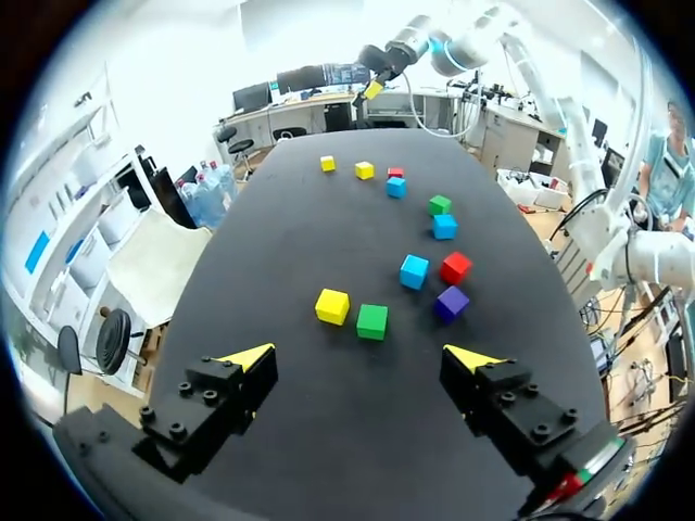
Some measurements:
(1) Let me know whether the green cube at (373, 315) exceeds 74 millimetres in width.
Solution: no
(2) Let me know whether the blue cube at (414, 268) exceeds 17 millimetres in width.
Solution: yes
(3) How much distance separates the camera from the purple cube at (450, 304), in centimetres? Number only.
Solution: 25.0
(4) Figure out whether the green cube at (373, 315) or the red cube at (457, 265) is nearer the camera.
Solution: green cube
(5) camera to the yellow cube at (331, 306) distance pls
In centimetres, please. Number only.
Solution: 26.1
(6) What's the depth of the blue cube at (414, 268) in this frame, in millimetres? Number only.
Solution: 288
